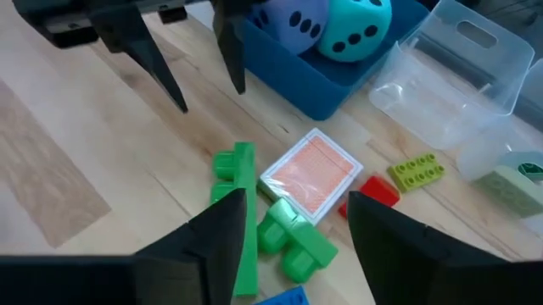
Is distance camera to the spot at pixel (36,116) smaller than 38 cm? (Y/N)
Y
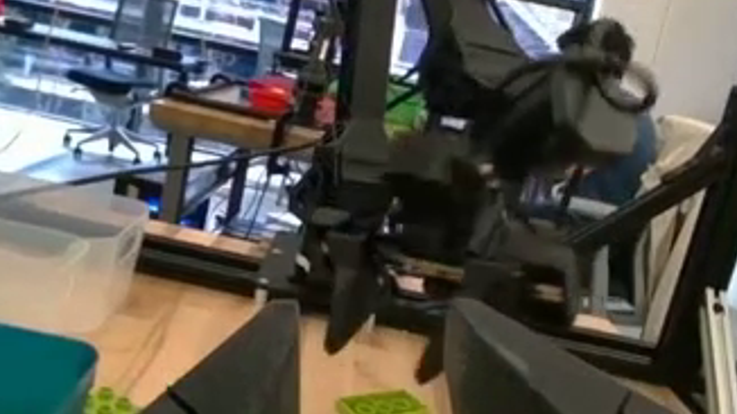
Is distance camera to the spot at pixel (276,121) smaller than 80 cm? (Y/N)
N
